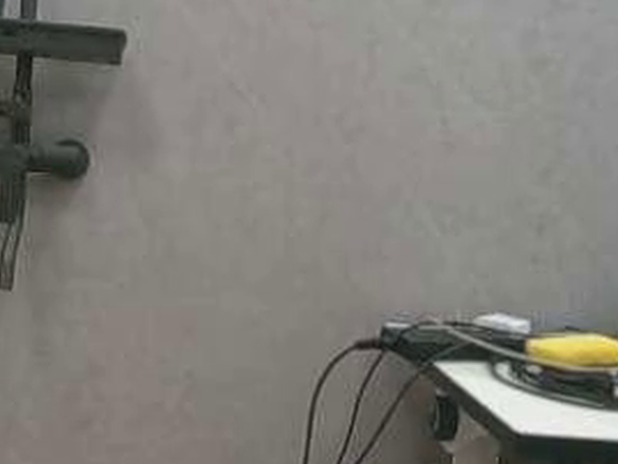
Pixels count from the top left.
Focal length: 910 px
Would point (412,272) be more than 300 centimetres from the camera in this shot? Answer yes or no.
no
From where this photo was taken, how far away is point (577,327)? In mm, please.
approximately 1454 millimetres
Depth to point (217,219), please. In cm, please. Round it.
approximately 133 centimetres
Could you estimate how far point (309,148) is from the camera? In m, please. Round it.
approximately 1.34 metres
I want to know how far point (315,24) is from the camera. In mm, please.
approximately 1321 millimetres
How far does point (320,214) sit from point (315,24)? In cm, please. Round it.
approximately 27 centimetres
